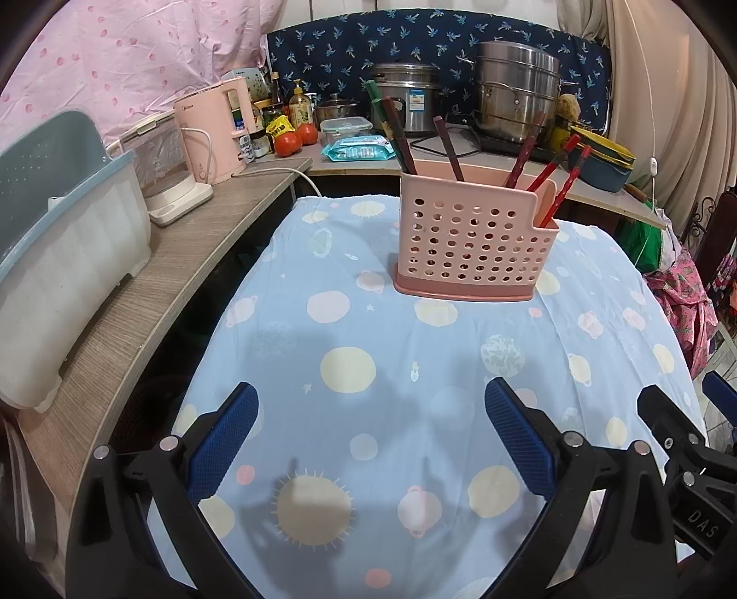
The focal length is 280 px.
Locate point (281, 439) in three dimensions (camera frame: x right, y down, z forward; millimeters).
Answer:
(-76, 123, 217)

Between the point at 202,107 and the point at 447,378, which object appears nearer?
the point at 447,378

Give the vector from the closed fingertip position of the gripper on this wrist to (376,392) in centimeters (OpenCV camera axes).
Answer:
(0.7, 5.0, 11.8)

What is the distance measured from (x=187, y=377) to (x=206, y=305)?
0.17 metres

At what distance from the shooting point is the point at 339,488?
18.8cm

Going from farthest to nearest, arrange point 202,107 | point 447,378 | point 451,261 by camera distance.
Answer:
point 202,107
point 451,261
point 447,378

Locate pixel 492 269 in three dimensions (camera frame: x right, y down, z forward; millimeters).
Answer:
(140, -33, 299)

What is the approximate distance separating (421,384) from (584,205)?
2.544ft

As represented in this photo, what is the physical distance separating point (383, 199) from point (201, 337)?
1.573 ft

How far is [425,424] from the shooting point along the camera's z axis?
225 millimetres

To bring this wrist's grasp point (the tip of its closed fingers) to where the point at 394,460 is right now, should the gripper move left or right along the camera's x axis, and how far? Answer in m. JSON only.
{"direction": "right", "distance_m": 0.021}

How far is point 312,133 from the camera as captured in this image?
78.6 cm

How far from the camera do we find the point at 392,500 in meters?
0.18

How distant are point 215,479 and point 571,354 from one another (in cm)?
33.8

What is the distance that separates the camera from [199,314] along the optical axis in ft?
1.73

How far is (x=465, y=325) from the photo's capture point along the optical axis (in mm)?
297

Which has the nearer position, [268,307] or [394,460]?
[394,460]

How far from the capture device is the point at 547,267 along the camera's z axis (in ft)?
1.21

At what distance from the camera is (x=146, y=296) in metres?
0.29

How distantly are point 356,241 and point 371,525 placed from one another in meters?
0.36

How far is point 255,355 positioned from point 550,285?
38.8 cm

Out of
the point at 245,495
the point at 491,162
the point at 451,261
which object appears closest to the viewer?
the point at 245,495

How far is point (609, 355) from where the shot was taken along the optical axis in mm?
249

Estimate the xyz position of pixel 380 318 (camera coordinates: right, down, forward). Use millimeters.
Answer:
(12, 21, 309)

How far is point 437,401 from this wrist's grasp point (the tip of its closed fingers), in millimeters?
138

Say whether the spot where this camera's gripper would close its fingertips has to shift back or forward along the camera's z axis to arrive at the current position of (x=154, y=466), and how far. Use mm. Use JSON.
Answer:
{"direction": "back", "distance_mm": 81}

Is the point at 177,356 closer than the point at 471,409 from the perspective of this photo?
No
